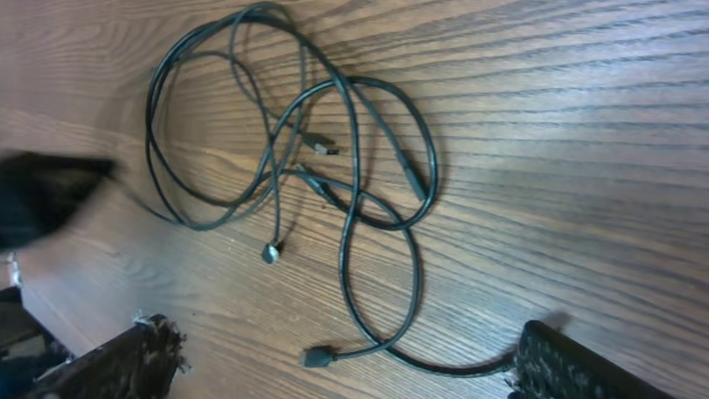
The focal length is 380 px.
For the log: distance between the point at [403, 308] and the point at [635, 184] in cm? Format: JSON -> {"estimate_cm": 15.7}
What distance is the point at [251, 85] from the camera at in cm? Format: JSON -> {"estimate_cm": 31.5}
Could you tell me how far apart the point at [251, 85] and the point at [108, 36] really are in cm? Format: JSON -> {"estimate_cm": 24.7}
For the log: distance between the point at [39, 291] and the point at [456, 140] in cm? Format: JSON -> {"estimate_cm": 87.8}
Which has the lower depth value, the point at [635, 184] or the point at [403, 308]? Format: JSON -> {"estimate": "point at [635, 184]"}
